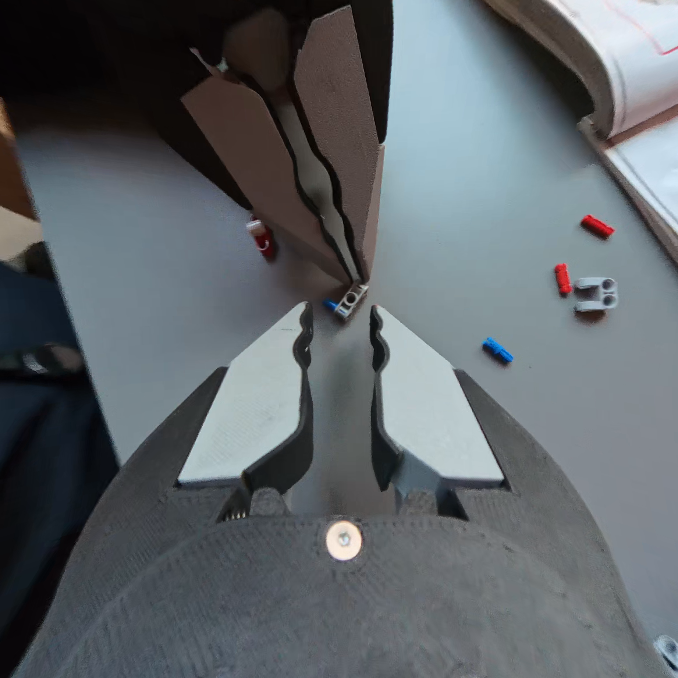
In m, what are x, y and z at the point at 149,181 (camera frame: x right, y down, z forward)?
(-0.121, -0.101, 0.190)

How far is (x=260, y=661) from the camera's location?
0.038m

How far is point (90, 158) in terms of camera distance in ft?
0.648

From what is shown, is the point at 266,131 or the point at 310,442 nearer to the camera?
the point at 310,442

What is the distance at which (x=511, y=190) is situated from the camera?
16.2cm

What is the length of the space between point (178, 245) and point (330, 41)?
0.442ft

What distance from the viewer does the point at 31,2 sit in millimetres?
163

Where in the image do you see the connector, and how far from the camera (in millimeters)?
(350, 300), 163 millimeters

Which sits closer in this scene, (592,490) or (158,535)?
(158,535)

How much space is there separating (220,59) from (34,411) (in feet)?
0.737

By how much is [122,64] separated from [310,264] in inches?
4.06

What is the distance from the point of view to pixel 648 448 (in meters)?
0.140

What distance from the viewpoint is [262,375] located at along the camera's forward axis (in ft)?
0.300

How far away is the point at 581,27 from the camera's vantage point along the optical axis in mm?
139

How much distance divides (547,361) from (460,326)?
4.6 centimetres

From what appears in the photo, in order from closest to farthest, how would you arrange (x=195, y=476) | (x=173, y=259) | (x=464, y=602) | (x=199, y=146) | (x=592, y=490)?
(x=464, y=602), (x=195, y=476), (x=199, y=146), (x=592, y=490), (x=173, y=259)

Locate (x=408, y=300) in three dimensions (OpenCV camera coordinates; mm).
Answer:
(39, -22, 162)

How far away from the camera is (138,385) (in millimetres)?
175
